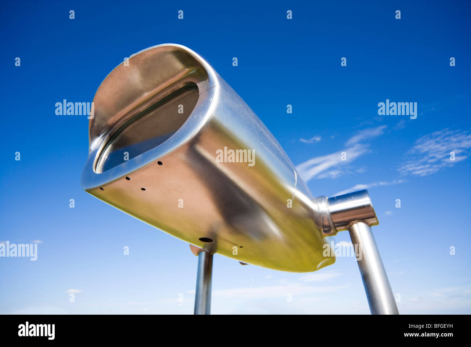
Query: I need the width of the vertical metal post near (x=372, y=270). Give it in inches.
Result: I'd put it at 1.7 in.
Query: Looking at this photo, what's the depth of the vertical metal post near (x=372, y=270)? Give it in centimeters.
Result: I'd estimate 67.9 cm.
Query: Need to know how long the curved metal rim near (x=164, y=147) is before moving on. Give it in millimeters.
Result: Around 265 mm long.
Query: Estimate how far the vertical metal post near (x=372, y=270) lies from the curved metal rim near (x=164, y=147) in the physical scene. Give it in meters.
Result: The distance is about 0.442 m.
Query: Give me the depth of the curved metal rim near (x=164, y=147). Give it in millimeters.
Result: Roughly 542 mm from the viewpoint.
